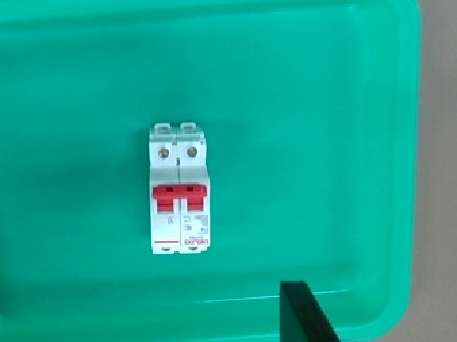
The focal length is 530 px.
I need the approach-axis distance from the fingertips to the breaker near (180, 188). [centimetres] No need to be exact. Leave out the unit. 14
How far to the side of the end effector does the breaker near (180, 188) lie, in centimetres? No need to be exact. 2 right
